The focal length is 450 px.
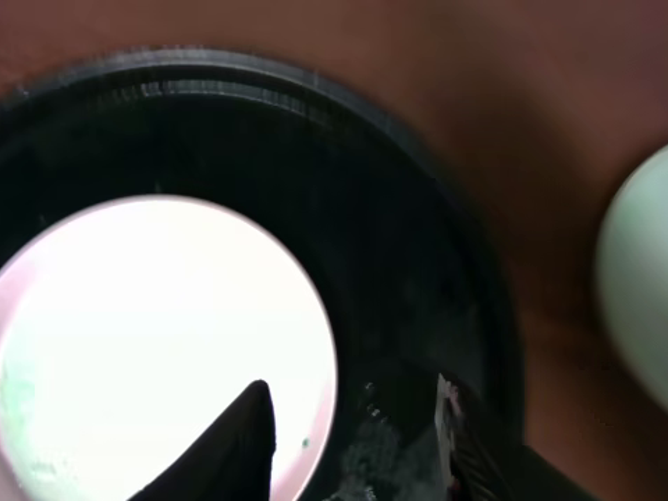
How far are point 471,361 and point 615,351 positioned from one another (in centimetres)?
8.8

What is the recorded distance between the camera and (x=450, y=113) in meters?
0.282

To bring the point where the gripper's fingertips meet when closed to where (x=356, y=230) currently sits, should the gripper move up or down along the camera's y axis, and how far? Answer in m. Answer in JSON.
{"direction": "up", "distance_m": 0.046}

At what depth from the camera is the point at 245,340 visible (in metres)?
0.244

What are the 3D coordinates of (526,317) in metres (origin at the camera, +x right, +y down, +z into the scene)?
(0.112, 0.039, 0.259)

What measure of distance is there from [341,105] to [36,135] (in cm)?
17.4

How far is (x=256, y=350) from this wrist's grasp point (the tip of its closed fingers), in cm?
15.5

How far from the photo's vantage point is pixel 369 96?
0.922 ft

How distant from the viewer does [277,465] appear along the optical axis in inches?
9.09

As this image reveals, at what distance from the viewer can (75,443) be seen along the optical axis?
23.1 cm

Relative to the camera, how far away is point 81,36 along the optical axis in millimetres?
279

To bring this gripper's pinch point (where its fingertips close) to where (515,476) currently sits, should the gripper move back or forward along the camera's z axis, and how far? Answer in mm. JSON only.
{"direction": "back", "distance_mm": 36}

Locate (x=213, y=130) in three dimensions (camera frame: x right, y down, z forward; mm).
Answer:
(-70, -70, 264)

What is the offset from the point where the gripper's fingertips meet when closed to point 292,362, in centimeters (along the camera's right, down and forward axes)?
(-2.3, 2.5, 14.8)

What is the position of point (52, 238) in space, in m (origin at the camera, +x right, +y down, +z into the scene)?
(-0.155, -0.007, 0.249)

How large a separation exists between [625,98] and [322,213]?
21.7cm

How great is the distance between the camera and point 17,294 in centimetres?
24.2

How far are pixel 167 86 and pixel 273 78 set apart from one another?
0.062m

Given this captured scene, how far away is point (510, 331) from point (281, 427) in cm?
13.3

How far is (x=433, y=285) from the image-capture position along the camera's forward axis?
0.840ft

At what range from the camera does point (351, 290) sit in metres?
0.253
